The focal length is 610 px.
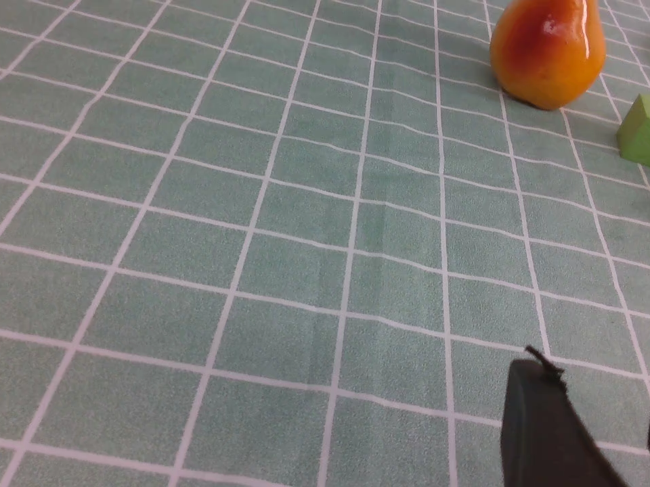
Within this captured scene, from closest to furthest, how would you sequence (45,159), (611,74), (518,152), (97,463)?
1. (97,463)
2. (45,159)
3. (518,152)
4. (611,74)

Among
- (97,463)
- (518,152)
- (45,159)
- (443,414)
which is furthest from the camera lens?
(518,152)

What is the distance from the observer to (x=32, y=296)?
9.52 inches

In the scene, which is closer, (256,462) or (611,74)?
(256,462)

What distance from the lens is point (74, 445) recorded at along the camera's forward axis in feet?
0.670

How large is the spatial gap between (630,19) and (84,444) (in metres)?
0.660

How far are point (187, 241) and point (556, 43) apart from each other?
27.7cm

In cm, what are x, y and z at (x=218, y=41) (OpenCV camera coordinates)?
(-7.0, -13.4, 41.3)

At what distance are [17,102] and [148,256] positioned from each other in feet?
0.408

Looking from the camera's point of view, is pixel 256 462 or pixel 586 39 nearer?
pixel 256 462

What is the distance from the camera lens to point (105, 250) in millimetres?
265

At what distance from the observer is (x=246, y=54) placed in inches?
16.10

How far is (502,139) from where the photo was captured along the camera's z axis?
403mm

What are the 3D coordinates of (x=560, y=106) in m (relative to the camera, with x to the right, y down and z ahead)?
(0.169, -0.099, 0.432)

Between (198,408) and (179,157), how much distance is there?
14.5cm

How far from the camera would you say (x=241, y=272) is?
0.272m

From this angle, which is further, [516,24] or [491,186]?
[516,24]

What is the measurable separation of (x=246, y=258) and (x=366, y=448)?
0.333 feet

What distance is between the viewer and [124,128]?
327mm

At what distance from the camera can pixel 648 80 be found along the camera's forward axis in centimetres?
52.7

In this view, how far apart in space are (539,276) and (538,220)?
4.8 cm

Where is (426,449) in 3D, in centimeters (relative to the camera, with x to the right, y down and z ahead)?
(3.8, 7.8, 22.9)

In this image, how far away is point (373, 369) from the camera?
0.819ft
